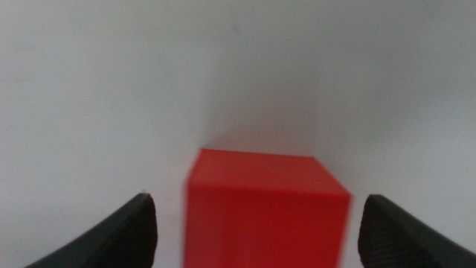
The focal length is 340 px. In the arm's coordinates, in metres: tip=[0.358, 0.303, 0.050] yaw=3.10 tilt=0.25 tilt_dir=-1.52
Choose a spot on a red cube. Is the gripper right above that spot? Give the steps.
Red cube: at (265, 208)
Where the gripper would land: (256, 223)
Error right in the image ≈ 0.003 m
Error up in the image ≈ 0.006 m
Image right, in the arm's axes = (cos(yaw), sin(yaw)) = (cos(3.10), sin(3.10)) = (-0.999, 0.042)
Image up, in the arm's axes = (-sin(yaw), cos(yaw)) = (-0.042, -0.999)
Move = error right * image right + error up * image up = 0.003 * (-0.999, 0.042) + 0.006 * (-0.042, -0.999) = (-0.003, -0.006) m
Target = tip + move = (0.358, 0.303) + (-0.003, -0.006) = (0.355, 0.297) m
Length of the move = sqrt((-0.003)^2 + (-0.006)^2) = 0.007 m
Lined up (within 0.02 m)? 0.007 < 0.02, so yes
